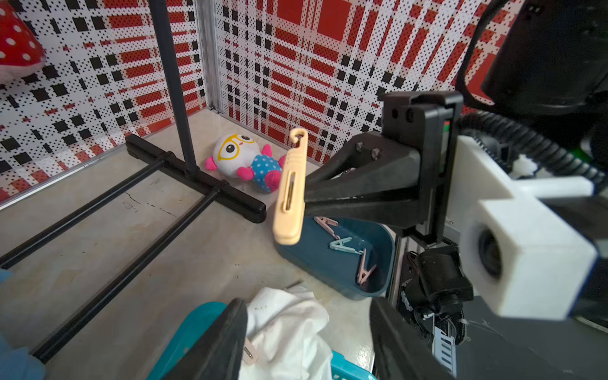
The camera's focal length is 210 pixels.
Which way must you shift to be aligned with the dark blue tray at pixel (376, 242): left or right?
Right, no doubt.

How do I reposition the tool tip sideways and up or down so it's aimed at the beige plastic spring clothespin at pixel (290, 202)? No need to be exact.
Needs 9 mm to the left and 31 mm up to point at the beige plastic spring clothespin at pixel (290, 202).

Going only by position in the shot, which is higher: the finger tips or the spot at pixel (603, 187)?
In the shot, the spot at pixel (603, 187) appears higher than the finger tips.

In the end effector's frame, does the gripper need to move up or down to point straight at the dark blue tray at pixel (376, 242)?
For pointing at the dark blue tray at pixel (376, 242), the required vertical shift in the gripper's own frame is down.

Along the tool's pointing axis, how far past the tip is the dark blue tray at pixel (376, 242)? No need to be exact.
322 mm ahead.

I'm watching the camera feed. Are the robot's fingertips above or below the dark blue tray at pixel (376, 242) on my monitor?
In the image, the robot's fingertips are below the dark blue tray at pixel (376, 242).

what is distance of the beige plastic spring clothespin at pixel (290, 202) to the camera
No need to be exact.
Close to 111 mm.

